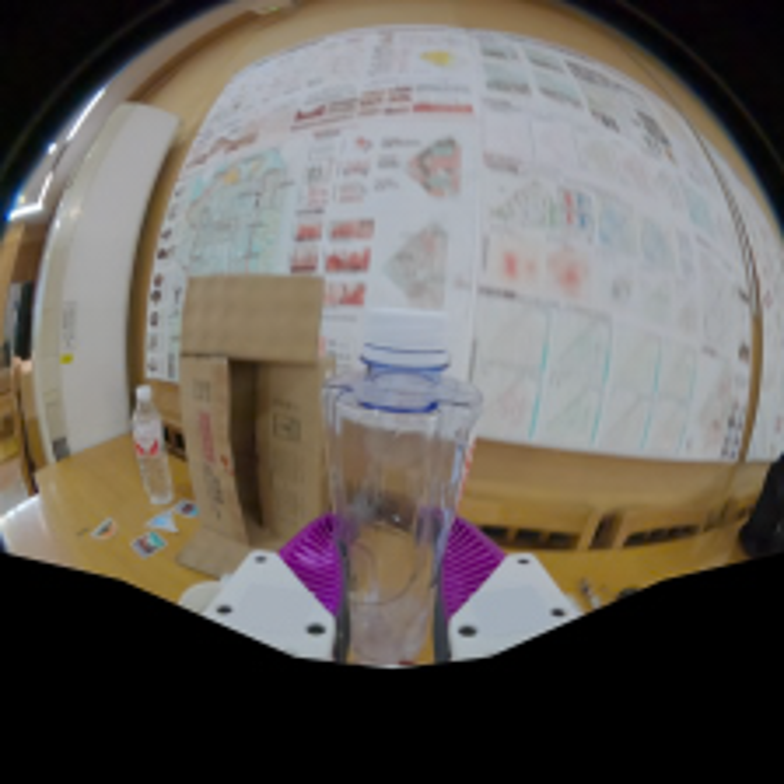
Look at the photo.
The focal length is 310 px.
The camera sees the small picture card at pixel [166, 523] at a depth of 391 millimeters.
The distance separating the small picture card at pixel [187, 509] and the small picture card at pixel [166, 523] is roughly 63 millimeters.
